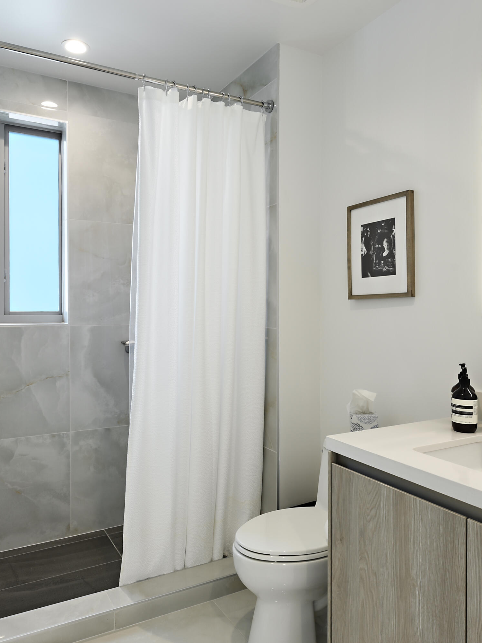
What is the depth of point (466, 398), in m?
1.600
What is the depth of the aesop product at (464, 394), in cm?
163.6
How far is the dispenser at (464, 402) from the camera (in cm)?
163.6
